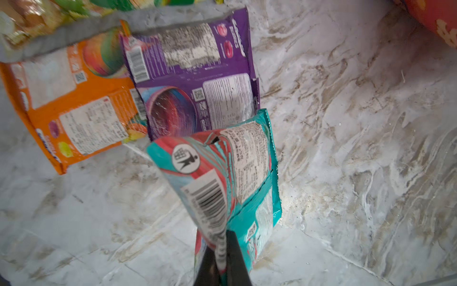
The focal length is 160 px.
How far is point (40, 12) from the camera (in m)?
0.17
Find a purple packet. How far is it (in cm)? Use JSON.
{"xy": [191, 66], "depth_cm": 17.6}
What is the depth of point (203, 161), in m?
0.07
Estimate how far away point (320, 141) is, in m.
0.23
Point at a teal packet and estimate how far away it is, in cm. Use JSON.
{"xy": [240, 192], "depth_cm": 9.7}
